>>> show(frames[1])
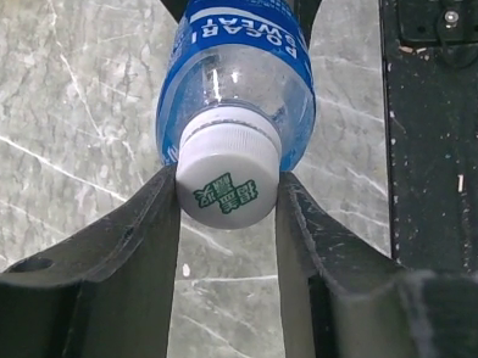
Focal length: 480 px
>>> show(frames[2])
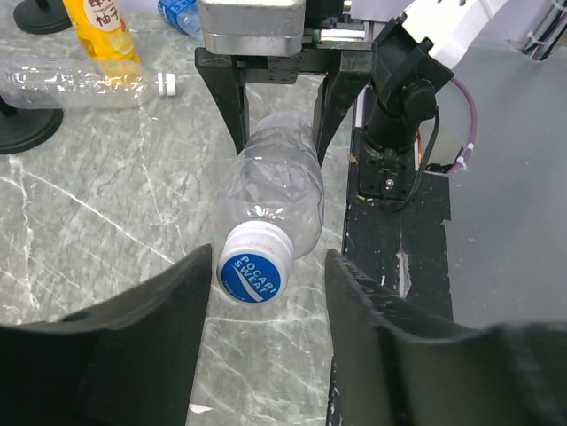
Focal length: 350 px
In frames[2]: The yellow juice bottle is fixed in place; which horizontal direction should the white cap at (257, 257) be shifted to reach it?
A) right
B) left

B) left

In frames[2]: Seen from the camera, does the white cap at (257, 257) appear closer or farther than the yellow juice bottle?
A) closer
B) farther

A) closer

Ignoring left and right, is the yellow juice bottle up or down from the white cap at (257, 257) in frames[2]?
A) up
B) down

A) up

